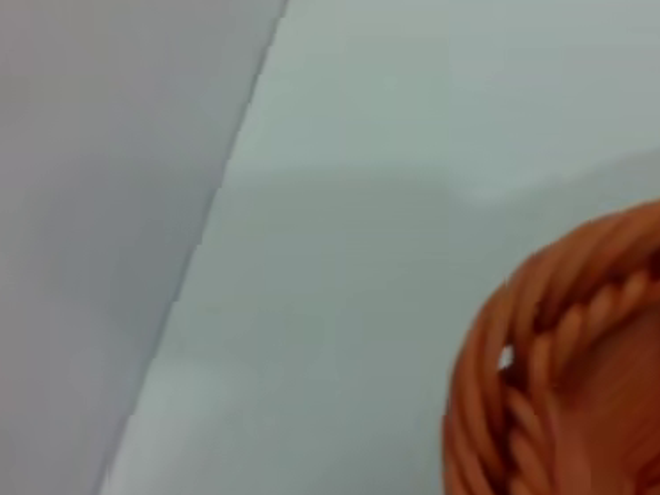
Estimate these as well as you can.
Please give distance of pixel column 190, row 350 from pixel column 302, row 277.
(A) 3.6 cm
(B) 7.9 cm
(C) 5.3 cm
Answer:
(A) 3.6 cm
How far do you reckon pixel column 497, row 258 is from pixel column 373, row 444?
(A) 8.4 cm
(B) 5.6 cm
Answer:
(B) 5.6 cm
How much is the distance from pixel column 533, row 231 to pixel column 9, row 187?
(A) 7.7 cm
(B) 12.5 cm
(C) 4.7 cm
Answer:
(B) 12.5 cm
